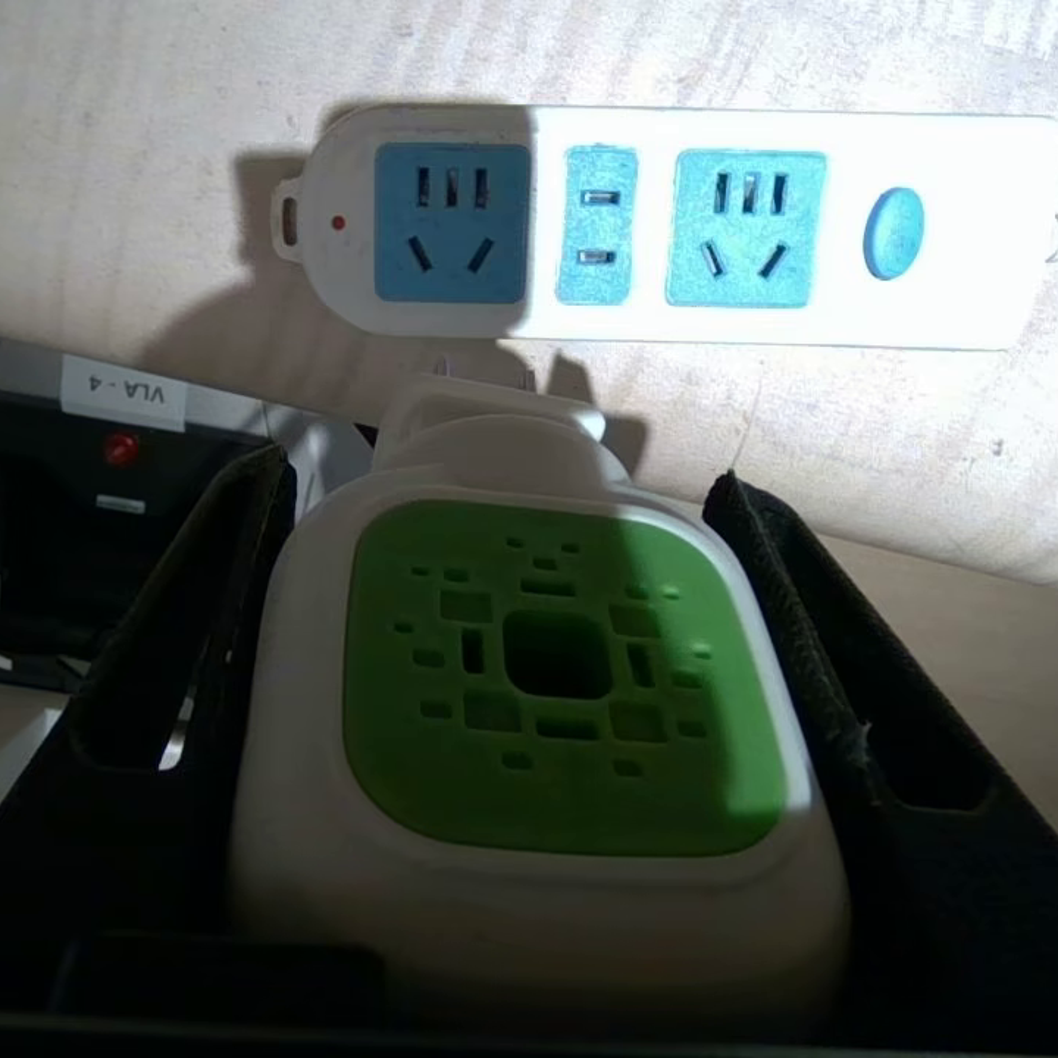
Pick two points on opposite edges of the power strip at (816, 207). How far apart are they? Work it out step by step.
Real size ≈ 4.9 cm
Endpoints: (814, 346), (819, 114)
Size in the image = √((819 - 814)² + (346 - 114)²) = 232 px
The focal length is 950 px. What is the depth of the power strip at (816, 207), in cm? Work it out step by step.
Depth = focal length × real size / size in the image = 950 × 4.9 / 232 = 20.1 cm
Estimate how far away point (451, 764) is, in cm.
7.9
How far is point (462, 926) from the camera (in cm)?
7.1
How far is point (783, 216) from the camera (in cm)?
20.5
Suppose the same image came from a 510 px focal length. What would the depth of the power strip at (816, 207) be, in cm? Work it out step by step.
Depth = focal length × real size / size in the image = 510 × 4.9 / 232 = 10.8 cm
